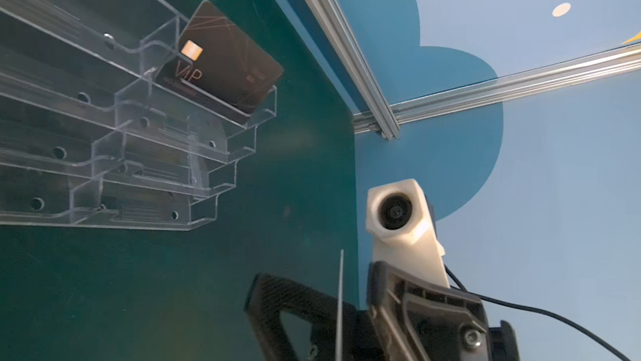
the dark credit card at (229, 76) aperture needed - 54mm
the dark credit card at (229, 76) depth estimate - 233mm
